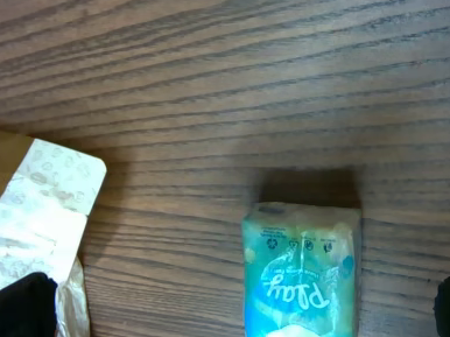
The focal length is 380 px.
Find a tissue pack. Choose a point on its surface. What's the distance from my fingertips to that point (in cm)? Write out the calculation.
Where the fingertips would meet: pixel (254, 294), depth ≈ 9.5 cm
Tissue pack: pixel (304, 287), depth ≈ 14.9 cm
Forward = object depth - fingertip depth = 14.9 - 9.5 = 5.4 cm
Right of the fingertips ≈ 2.0 cm
Down from the fingertips ≈ 1.7 cm
Distance = √(forward² + right² + down²) = √(5.4² + 2.0² + 1.7²) = 6.0 cm
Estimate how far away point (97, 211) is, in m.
0.223
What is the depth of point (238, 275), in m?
0.205
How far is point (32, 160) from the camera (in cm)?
19.0
